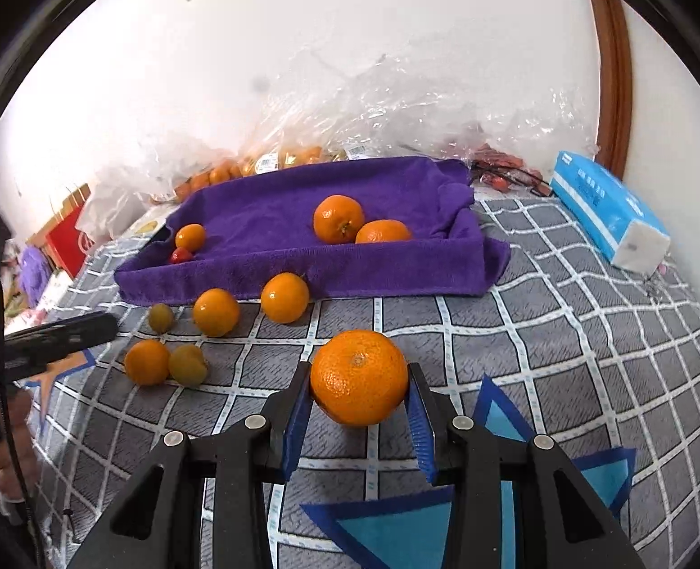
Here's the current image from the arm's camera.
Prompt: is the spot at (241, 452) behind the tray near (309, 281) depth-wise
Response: No.

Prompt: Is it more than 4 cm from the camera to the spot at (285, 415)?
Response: Yes.

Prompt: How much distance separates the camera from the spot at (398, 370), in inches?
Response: 3.9 in.

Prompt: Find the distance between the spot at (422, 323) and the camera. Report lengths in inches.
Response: 6.4 in.

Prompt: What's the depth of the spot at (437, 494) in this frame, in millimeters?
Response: 88 mm.

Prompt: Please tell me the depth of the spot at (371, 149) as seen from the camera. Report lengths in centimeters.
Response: 36.3 cm.

